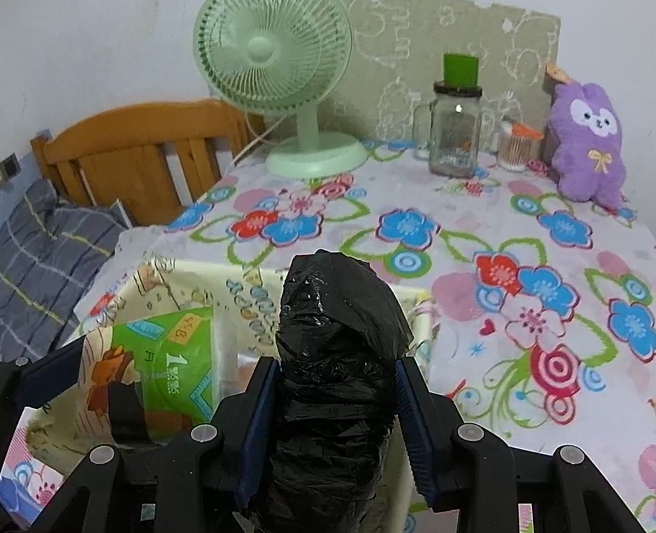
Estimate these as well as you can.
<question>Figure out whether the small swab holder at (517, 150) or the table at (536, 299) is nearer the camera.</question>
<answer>The table is nearer the lens.</answer>
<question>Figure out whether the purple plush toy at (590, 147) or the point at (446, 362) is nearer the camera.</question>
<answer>The point at (446, 362) is nearer the lens.</answer>
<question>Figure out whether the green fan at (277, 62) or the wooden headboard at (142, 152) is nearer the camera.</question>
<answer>The green fan is nearer the lens.</answer>
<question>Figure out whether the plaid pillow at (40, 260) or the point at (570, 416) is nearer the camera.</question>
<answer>The point at (570, 416) is nearer the lens.</answer>
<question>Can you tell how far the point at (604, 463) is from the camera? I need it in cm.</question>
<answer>Somewhere near 16.0 centimeters.</answer>
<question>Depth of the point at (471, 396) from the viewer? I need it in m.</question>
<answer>Its depth is about 0.229 meters.</answer>
